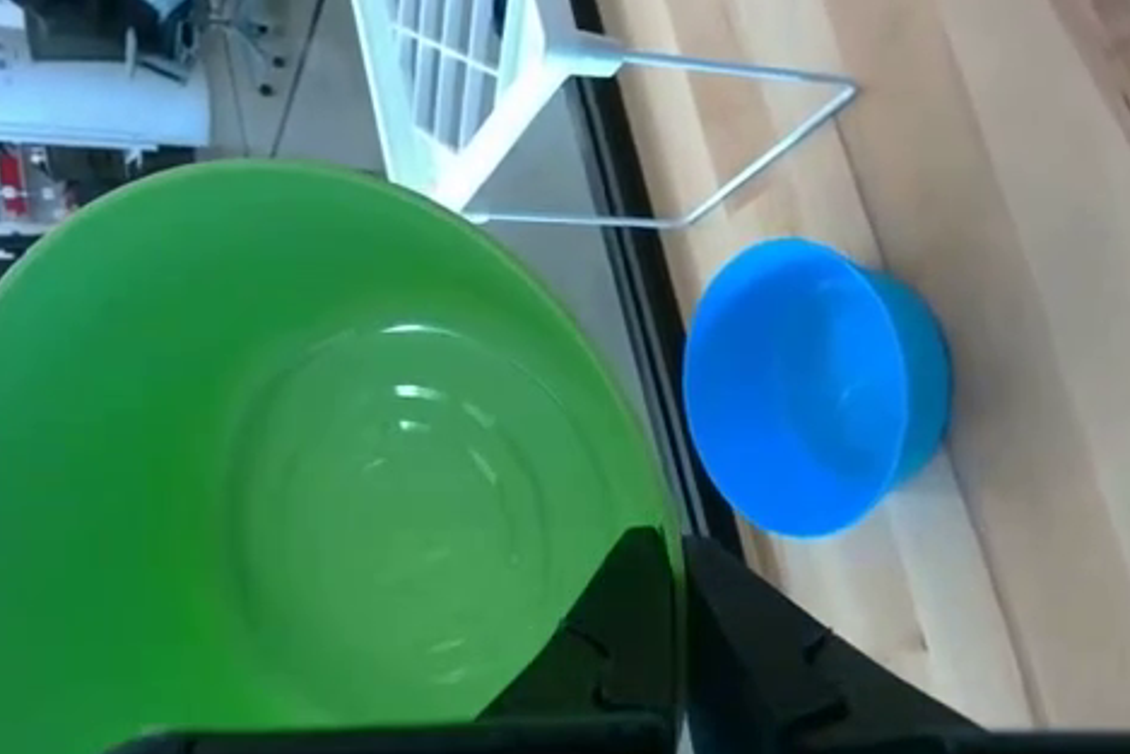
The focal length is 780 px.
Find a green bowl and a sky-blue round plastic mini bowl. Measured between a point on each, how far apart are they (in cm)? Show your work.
Green bowl: at (285, 485), depth ≈ 14.8 cm
Sky-blue round plastic mini bowl: at (815, 350), depth ≈ 35.2 cm
Offset in the image plane ≈ 16.1 cm
Depth offset = 35.2 - 14.8 = 20.4 cm
Distance = sqrt(offset in the image plane^2 + depth offset^2) = sqrt(16.1^2 + 20.4^2) = 26.0 cm
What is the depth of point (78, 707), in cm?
13.2
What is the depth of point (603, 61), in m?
0.24
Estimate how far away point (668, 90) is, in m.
0.41
